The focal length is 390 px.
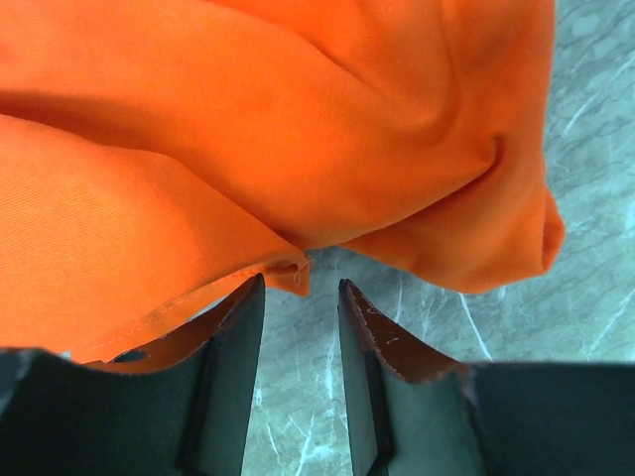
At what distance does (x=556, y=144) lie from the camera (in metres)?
0.159

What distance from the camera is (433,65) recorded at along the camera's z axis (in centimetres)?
11.9

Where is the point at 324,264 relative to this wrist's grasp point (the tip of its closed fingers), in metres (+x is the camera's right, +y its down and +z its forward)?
(0.010, -0.007, 0.024)

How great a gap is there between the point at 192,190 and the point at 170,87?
0.032 m

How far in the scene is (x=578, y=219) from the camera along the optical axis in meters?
0.171

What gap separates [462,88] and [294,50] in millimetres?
54

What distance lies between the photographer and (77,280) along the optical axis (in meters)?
0.102

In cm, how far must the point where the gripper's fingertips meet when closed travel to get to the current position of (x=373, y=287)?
4.3

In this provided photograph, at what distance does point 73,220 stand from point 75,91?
0.038 m

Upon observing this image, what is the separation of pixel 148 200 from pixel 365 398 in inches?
2.92

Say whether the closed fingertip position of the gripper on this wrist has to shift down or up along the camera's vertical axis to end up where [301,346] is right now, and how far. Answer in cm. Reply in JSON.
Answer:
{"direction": "down", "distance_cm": 3.4}

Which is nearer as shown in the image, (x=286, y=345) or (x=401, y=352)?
(x=401, y=352)

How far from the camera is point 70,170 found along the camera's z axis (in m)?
0.100

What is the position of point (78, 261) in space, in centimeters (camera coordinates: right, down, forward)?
(-6.3, 0.5, 10.2)

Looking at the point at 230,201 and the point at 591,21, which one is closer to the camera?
the point at 230,201

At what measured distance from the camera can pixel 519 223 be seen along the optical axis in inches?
5.06

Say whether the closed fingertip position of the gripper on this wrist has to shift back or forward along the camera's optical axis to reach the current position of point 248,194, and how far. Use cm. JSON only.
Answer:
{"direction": "back", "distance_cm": 2.2}

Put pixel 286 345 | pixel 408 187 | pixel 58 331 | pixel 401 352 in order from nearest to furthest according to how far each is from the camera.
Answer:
pixel 401 352 → pixel 58 331 → pixel 408 187 → pixel 286 345

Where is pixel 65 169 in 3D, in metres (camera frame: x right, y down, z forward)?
(-0.065, -0.019, 0.100)

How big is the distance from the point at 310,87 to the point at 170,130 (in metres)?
0.045

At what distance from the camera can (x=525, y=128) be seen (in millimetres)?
113

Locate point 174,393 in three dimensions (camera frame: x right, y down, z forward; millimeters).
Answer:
(-21, 23, 57)

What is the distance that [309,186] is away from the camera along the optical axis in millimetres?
127

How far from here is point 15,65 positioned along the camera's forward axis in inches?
4.01

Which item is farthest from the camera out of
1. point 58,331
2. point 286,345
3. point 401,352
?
point 286,345

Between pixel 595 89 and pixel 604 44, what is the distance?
16mm

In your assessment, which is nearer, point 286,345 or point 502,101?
point 502,101
